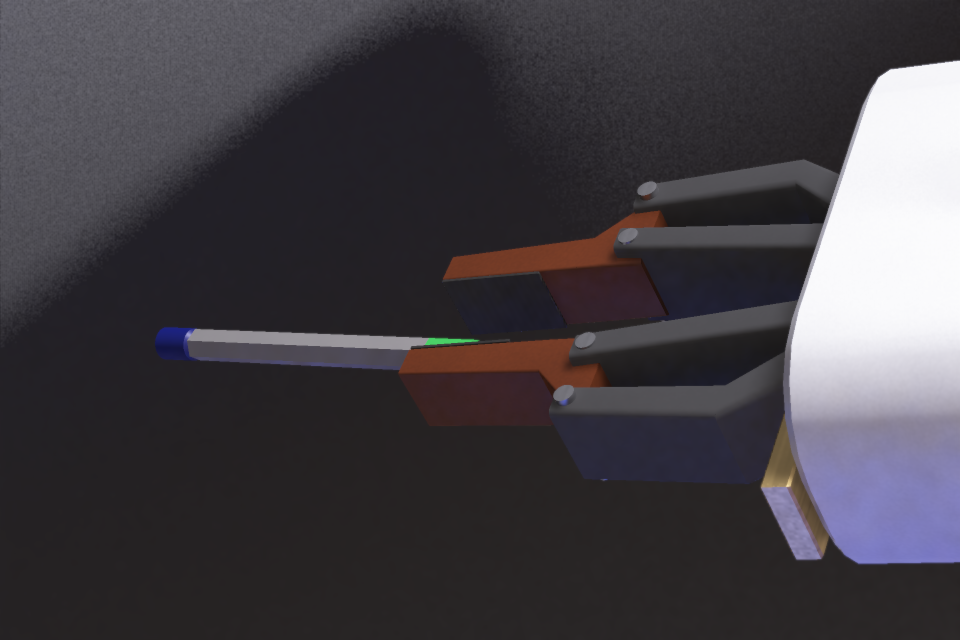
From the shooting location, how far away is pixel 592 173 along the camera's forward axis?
711 mm

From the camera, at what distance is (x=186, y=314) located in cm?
61.5

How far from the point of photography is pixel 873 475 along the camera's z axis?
1.368ft

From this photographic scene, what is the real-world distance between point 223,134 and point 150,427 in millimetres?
96

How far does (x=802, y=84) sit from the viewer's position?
767mm

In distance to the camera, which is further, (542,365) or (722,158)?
(722,158)

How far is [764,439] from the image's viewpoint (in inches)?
17.72

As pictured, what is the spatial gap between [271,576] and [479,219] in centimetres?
13.4

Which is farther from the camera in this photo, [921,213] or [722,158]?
[722,158]

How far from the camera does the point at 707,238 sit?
1.586ft

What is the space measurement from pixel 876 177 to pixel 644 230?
2.55 inches

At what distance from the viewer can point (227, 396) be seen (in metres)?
0.650

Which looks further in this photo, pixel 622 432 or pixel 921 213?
pixel 622 432

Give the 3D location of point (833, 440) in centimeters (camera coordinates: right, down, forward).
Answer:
(6.4, 2.2, 41.7)

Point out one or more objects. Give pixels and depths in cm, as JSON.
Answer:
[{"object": "pencil", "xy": [289, 347], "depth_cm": 53.2}]

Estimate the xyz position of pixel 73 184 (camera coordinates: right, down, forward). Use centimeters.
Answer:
(-9.8, -3.3, 55.5)

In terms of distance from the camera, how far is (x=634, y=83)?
2.287 ft

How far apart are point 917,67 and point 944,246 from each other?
6.3 cm
